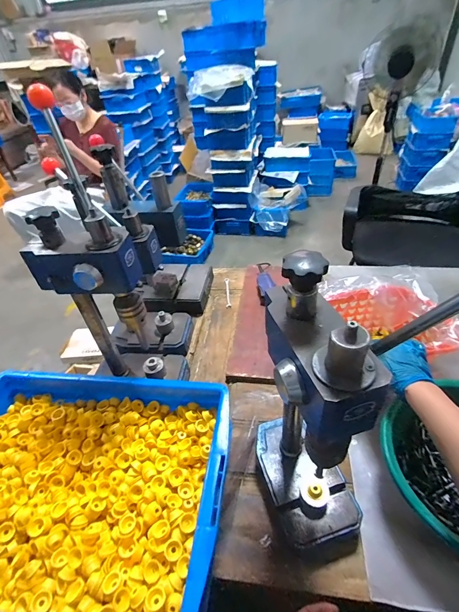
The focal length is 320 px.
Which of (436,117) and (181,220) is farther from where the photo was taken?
(436,117)

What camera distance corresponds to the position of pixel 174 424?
0.598m

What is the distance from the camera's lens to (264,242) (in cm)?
233.4

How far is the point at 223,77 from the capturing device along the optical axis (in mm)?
1784

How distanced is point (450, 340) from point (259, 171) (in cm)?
214.4

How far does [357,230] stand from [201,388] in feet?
3.648

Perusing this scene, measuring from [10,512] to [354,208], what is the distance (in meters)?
1.374

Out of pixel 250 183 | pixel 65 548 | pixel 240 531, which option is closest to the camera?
pixel 65 548

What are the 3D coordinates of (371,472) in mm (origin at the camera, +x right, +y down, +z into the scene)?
(244, 285, 543)

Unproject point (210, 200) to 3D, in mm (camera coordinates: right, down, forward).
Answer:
(-131, -740, 2234)

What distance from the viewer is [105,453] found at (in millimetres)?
574

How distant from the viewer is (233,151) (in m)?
2.009

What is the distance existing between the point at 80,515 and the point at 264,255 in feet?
6.735

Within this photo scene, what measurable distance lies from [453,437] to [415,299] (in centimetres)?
35.4

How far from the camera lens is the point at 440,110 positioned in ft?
7.281

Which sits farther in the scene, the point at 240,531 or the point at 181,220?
the point at 181,220

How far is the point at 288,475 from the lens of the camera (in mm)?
519

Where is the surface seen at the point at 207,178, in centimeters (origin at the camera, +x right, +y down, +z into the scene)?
(-16.0, -93.7, 233.8)

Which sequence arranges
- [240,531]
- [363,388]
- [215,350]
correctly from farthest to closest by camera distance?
[215,350], [240,531], [363,388]

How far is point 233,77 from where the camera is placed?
1770 mm

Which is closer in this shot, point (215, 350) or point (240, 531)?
point (240, 531)

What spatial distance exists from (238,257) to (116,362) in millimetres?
1788

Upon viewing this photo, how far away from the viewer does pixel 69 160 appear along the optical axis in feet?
1.629
